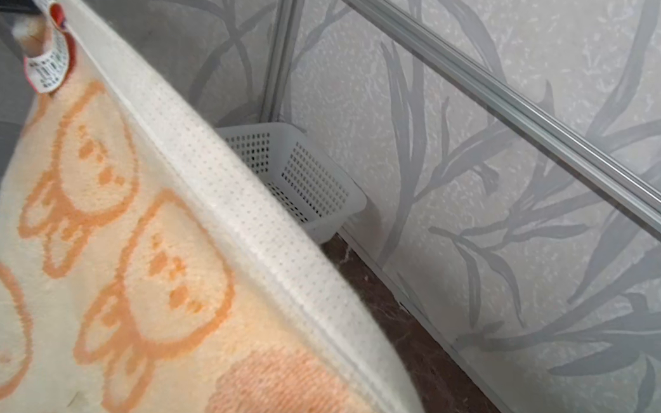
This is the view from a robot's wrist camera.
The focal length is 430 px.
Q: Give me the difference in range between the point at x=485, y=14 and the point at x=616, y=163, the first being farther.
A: 11.0 cm.
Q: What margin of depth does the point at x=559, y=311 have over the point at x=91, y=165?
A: 39.4 cm.
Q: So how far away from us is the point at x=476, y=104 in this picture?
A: 60.5 cm.
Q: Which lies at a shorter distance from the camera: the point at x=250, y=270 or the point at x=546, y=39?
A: The point at x=250, y=270.
